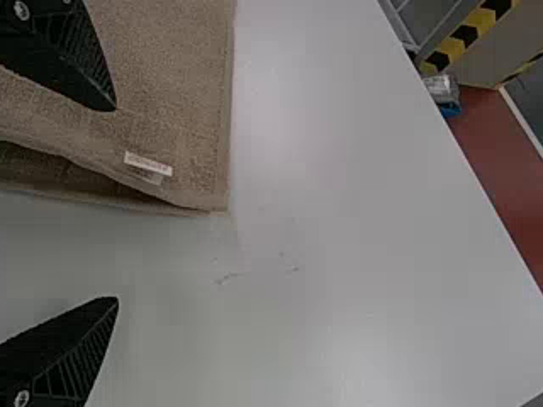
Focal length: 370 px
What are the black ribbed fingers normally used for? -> Gripping objects
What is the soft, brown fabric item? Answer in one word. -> Towel
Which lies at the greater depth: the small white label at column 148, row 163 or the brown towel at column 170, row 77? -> the brown towel
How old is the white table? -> The photo can't show how old the table is.
